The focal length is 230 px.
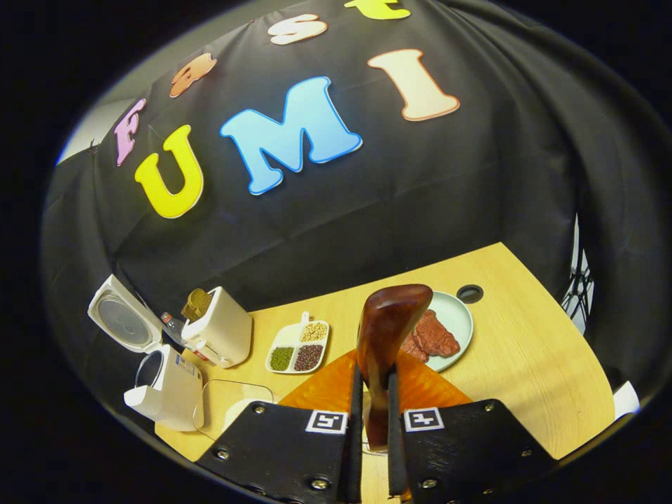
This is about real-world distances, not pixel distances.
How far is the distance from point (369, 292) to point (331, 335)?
151 mm

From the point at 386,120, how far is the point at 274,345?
2.267 ft

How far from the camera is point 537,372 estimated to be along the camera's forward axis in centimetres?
16.9

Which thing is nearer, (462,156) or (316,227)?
(462,156)

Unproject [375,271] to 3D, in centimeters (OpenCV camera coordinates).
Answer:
(11.8, 6.6, 66.8)

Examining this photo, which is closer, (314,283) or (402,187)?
(402,187)

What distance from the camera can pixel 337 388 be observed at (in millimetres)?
89

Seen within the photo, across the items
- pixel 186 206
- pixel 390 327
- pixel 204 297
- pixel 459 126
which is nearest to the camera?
pixel 390 327

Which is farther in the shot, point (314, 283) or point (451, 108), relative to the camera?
point (314, 283)

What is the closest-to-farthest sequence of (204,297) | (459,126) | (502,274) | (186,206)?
(502,274), (459,126), (204,297), (186,206)

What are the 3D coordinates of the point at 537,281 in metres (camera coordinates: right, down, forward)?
(0.377, 0.064, 0.297)

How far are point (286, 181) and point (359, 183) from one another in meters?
0.202

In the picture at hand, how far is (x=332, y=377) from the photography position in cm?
10.0

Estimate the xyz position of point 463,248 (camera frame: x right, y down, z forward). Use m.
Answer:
(0.367, -0.012, 0.582)

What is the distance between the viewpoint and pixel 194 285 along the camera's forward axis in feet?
2.461

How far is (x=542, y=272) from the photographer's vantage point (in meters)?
0.463

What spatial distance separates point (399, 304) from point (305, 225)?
22.53 inches

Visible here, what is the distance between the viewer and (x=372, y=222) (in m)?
0.601

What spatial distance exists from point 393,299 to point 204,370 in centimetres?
73.1

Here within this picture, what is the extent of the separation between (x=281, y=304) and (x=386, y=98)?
2.595ft

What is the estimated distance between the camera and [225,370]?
1.601 feet

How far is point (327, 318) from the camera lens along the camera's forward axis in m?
0.520

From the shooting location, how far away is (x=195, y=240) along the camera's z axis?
0.672 m
